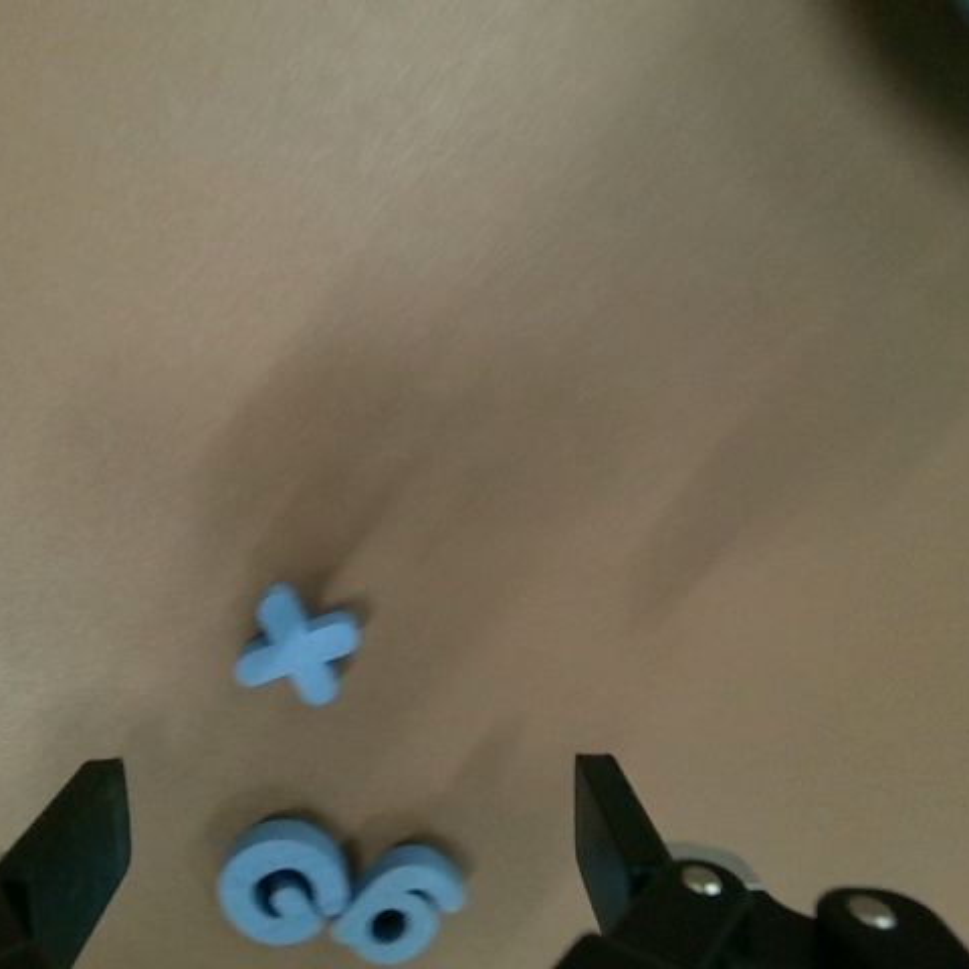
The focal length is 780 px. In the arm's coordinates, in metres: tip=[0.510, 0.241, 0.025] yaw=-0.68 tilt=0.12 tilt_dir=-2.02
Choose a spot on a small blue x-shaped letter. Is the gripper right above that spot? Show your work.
Small blue x-shaped letter: at (297, 647)
Where the gripper would land: (354, 698)
Gap right in the picture ≈ -0.012 m
Gap up in the picture ≈ 0.018 m
Picture right, in the arm's axes = (cos(yaw), sin(yaw)) = (cos(-0.68), sin(-0.68)) = (0.778, -0.629)
Picture up, in the arm's axes = (-sin(yaw), cos(yaw)) = (0.629, 0.778)
Move = gap right * picture right + gap up * picture up = -0.012 * (0.778, -0.629) + 0.018 * (0.629, 0.778) = (0.002, 0.022) m
New position = tip + move = (0.510, 0.241) + (0.002, 0.022) = (0.512, 0.263) m
Length of the move = sqrt(0.002^2 + 0.022^2) = 0.022 m
Lined up (within 0.02 m)? 0.022 >= 0.02, so no
